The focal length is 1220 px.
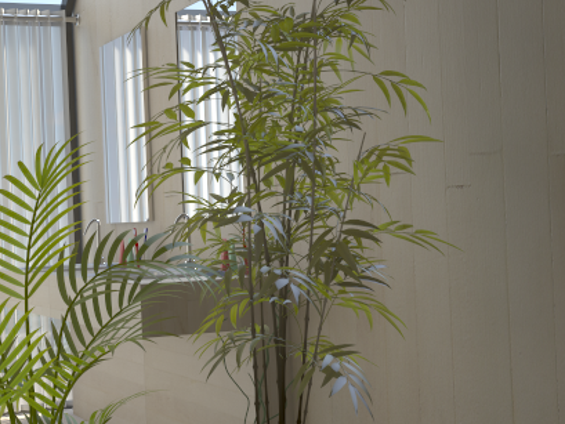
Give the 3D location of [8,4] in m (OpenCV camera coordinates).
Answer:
(-1.44, -1.09, 6.44)

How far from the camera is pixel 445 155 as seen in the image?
3.26 meters

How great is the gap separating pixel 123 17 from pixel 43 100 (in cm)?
89

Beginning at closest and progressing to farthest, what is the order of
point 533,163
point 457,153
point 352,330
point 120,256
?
point 533,163
point 457,153
point 352,330
point 120,256

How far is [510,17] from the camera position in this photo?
297cm

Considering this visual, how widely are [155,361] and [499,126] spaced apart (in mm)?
2455

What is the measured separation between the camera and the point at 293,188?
300cm

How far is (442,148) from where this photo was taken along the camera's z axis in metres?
3.27

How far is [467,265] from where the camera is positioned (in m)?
3.18

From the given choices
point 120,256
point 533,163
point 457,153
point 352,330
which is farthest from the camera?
point 120,256

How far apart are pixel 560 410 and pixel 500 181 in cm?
58

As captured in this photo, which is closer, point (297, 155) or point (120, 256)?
point (297, 155)

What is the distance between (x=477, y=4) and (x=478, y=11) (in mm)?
19

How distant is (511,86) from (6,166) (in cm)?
382

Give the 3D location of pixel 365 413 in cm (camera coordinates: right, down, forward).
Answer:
(25, 61, 371)

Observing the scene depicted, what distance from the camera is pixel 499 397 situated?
307cm

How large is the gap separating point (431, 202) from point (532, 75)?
0.55 m

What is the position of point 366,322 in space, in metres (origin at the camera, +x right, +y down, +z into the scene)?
(0.25, 0.33, 3.69)

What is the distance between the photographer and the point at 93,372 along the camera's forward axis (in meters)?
5.94

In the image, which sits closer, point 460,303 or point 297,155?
point 297,155

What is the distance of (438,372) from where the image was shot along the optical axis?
3326 millimetres

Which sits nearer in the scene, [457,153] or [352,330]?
[457,153]

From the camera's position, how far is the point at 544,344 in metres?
2.89
